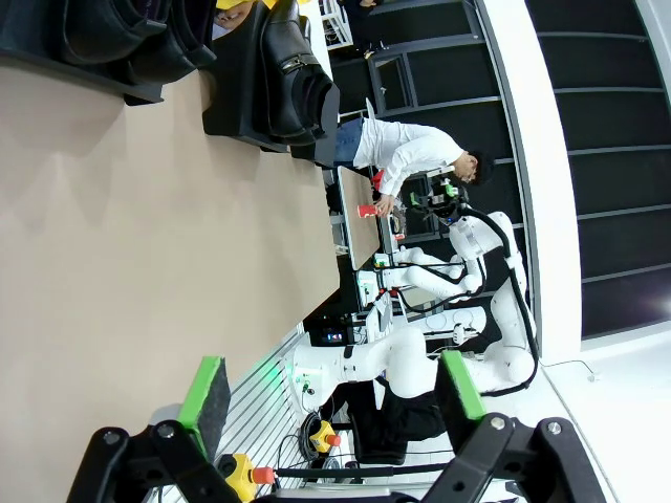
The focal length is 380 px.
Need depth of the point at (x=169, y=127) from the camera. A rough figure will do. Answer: about 0.47 m
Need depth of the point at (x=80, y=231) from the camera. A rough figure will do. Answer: about 0.31 m
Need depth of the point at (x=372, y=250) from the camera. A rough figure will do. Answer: about 2.76 m
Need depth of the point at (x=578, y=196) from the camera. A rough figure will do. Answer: about 3.77 m
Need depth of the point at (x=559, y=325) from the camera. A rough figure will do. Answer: about 3.96 m
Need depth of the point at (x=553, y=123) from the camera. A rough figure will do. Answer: about 3.72 m
